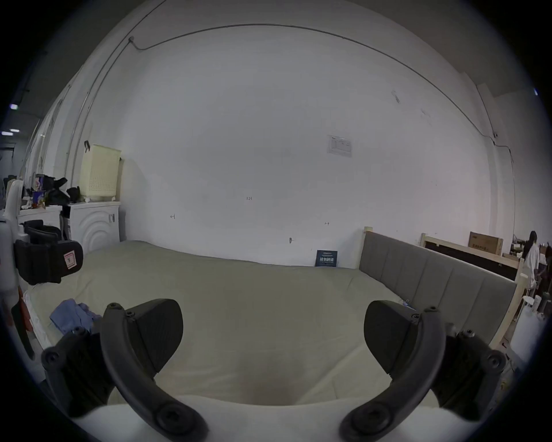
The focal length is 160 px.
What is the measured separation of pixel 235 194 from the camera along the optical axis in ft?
3.885

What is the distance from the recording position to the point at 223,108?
1.115 meters

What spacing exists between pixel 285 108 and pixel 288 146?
34.5 centimetres

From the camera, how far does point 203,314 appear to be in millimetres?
512

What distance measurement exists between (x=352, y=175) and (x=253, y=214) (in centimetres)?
85.1

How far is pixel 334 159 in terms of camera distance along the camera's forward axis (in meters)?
1.180

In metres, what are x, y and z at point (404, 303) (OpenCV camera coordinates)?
(0.616, 0.396, 0.560)

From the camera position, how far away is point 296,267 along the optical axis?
3.804 ft

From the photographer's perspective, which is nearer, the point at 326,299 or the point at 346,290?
the point at 326,299

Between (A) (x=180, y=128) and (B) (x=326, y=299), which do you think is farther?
(A) (x=180, y=128)

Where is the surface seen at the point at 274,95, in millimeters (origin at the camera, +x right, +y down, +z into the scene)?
(-11, -1052, 1113)

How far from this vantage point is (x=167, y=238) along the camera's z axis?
1.190m

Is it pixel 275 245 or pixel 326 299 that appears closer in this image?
pixel 326 299

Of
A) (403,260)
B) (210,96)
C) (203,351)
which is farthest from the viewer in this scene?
(210,96)

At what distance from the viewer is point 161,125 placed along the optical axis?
3.599 ft

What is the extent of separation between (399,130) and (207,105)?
5.978ft

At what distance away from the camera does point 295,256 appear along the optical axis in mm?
1240

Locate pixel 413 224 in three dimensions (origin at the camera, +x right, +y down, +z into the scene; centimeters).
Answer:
(137.0, 3.3, 125.7)

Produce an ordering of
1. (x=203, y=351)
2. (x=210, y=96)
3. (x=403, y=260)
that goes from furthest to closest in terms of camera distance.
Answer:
(x=210, y=96) → (x=403, y=260) → (x=203, y=351)

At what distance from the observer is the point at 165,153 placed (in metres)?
1.129

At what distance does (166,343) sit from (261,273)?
0.960m

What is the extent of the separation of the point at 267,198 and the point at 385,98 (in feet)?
5.285

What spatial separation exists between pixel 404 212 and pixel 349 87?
1.302 meters
